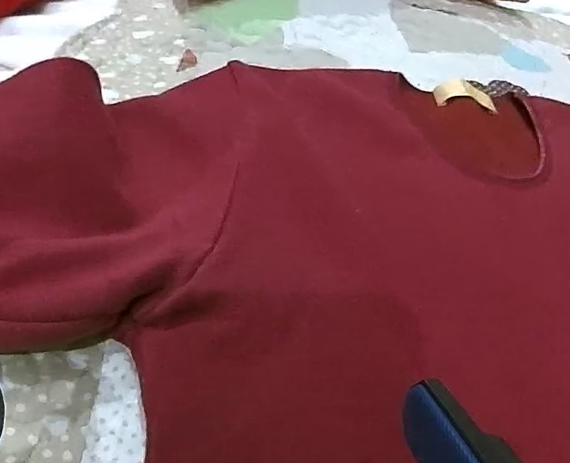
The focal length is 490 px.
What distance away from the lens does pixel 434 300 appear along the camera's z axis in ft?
0.628

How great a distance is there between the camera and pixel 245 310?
0.171m

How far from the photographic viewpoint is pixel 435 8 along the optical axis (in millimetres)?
444

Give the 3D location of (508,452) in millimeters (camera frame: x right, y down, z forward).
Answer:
(45, 42, 82)

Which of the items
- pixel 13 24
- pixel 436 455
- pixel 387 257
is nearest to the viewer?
pixel 436 455

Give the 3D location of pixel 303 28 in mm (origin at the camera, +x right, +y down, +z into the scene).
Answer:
(19, -163, 372)

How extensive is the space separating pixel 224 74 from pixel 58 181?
13.1cm

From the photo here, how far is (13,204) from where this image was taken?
16.2 centimetres

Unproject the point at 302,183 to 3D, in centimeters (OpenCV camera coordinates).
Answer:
(0.8, -2.2, 22.5)

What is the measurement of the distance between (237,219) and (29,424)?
0.114m

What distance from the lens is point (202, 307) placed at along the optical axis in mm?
167

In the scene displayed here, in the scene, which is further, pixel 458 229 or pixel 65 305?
pixel 458 229

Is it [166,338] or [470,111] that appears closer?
[166,338]

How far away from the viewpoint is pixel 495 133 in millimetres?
292

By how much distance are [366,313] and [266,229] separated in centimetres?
5.4

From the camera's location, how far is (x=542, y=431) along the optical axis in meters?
0.153

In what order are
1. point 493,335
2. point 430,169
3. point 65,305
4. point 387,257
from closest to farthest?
1. point 65,305
2. point 493,335
3. point 387,257
4. point 430,169

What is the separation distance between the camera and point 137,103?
9.92 inches

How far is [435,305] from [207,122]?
145 mm

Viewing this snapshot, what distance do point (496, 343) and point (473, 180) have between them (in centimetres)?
10.3

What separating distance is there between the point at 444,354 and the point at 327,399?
0.166 ft

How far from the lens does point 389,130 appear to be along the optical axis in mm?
268

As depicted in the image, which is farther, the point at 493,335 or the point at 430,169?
the point at 430,169
